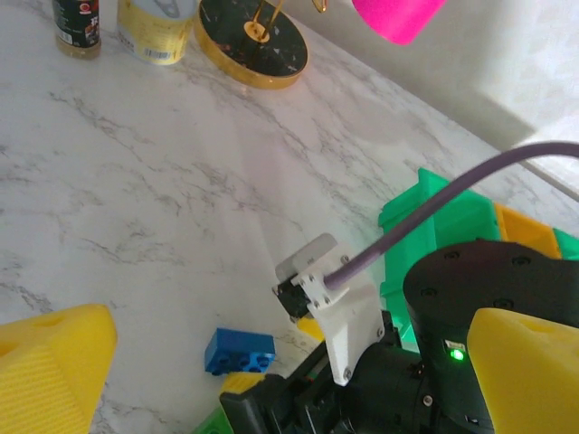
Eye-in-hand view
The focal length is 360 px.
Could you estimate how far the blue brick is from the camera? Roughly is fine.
27 cm.
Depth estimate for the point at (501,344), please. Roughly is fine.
The depth is 8 cm.
